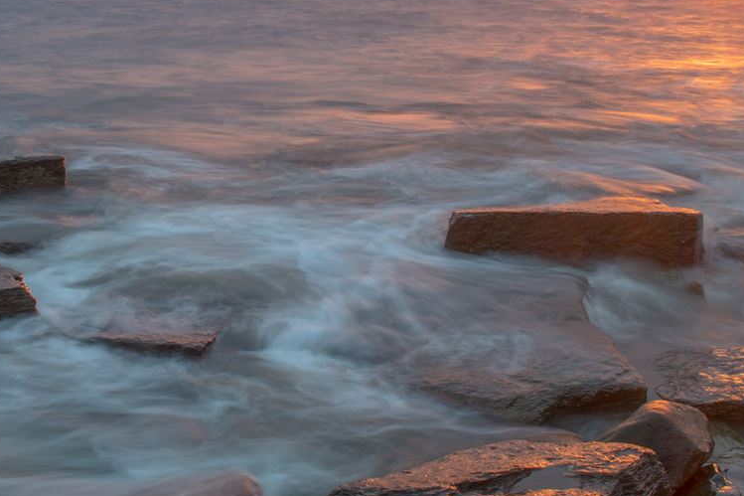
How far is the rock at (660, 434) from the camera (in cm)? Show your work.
Endpoints: (632, 413), (704, 465)
Real span ≈ 28.9 cm
Span in the image = √((704 − 632)² + (465 − 413)²) = 89 px
Focal length ≈ 1130 px
Depth = focal length × real span ÷ span in the image = 1130 × 28.9 ÷ 89 = 366.9 cm
